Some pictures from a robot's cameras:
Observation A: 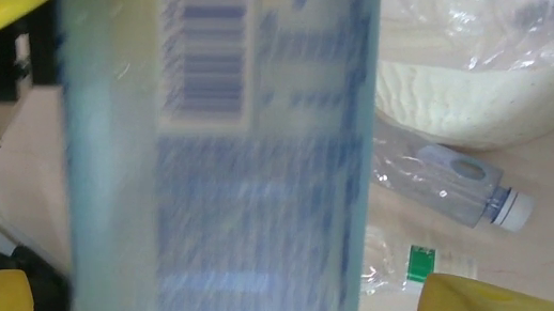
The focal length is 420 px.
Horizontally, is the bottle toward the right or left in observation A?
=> Right
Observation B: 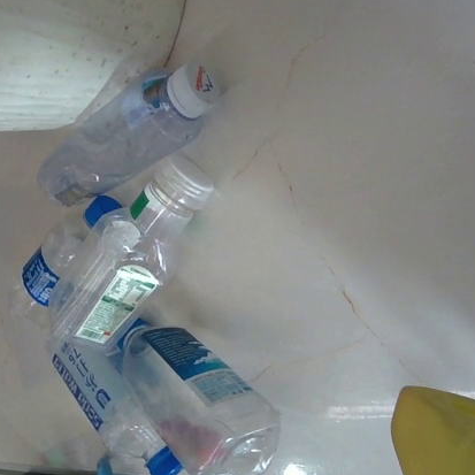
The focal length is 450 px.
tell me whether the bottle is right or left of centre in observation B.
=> Left
